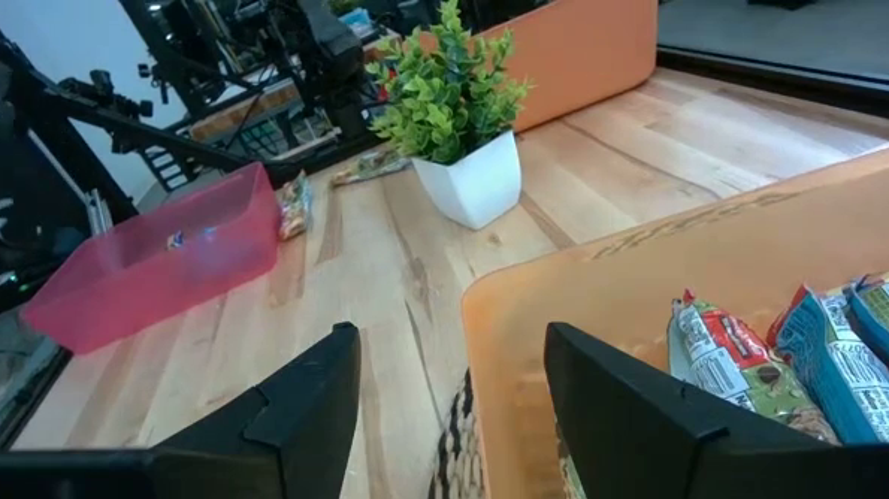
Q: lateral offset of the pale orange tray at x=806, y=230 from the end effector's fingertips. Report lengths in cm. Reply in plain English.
Taken left-right from the claw, the pale orange tray at x=806, y=230 is located 16.2 cm right.
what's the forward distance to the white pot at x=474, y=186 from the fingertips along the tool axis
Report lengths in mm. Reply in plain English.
The approach depth from the fingertips to the white pot at x=474, y=186 is about 286 mm.
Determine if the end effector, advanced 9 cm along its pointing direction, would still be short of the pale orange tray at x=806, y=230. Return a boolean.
true
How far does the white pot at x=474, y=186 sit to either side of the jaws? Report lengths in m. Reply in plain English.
To line the gripper up with the white pot at x=474, y=186, it needs to move 0.034 m right.
